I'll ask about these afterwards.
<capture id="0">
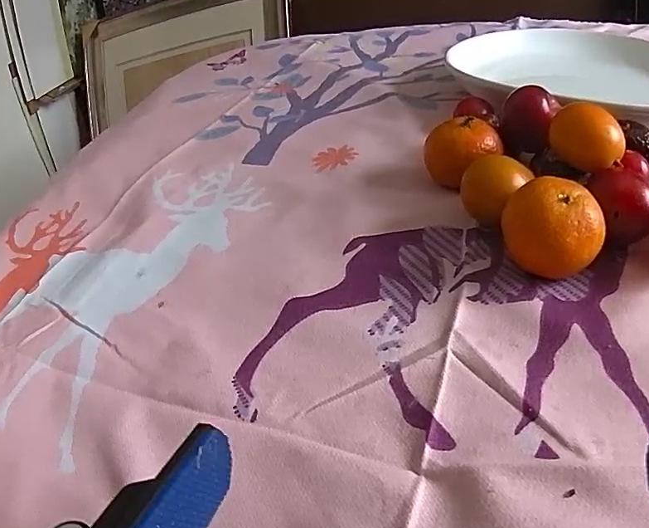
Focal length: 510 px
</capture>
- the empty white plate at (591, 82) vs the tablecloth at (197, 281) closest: The tablecloth
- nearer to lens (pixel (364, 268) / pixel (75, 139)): Pixel (364, 268)
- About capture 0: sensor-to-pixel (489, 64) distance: 44.4 cm
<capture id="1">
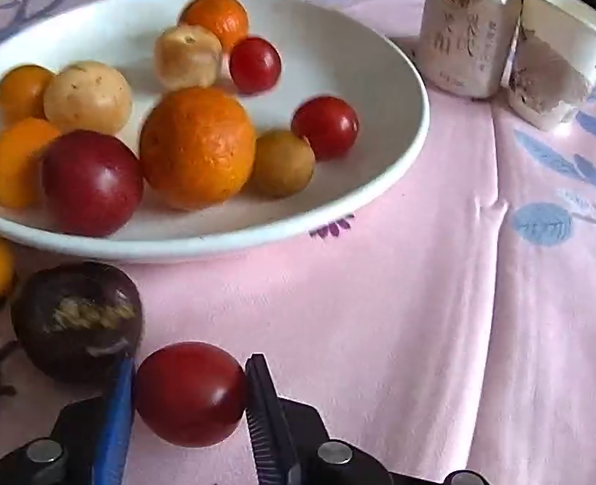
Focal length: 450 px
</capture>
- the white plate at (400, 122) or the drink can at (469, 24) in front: The white plate
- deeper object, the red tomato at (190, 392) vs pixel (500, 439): Pixel (500, 439)
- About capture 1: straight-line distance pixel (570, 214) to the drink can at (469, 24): 12.6 cm
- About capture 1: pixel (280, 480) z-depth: 7.5 cm
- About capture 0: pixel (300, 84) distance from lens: 51.8 cm
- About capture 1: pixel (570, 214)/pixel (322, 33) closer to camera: Pixel (570, 214)
